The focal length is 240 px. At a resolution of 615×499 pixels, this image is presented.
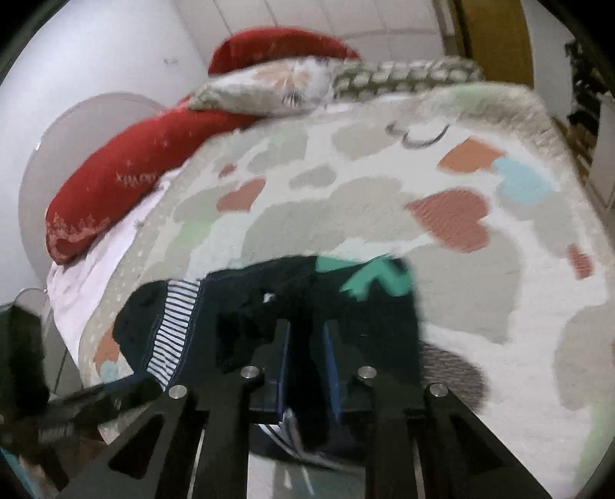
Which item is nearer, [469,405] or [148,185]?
[469,405]

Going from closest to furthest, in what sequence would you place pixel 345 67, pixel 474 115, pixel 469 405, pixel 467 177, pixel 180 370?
pixel 469 405 < pixel 180 370 < pixel 467 177 < pixel 474 115 < pixel 345 67

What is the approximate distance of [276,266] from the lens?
8.25 inches

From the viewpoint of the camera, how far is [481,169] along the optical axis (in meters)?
0.219

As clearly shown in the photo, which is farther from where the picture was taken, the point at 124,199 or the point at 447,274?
the point at 124,199

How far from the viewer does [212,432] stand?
0.157ft

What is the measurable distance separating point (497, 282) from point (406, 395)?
0.529 feet

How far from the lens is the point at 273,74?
1.735 ft

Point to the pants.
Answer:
(268, 307)

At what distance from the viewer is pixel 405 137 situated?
316 mm

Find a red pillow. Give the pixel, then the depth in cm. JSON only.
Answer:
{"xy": [126, 180], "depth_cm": 53.8}

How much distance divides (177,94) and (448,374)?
2.272m

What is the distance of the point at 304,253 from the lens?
24.0 centimetres

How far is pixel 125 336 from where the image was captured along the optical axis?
0.657 feet

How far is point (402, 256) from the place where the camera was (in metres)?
0.202

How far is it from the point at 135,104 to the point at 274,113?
1.444m

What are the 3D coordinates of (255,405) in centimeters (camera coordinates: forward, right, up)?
(6.4, -1.5, -4.5)

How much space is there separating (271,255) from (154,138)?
618 mm

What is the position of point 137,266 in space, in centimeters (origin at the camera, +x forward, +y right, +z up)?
(35.4, -30.5, -0.4)

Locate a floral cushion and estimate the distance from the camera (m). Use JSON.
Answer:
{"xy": [268, 88], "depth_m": 0.511}
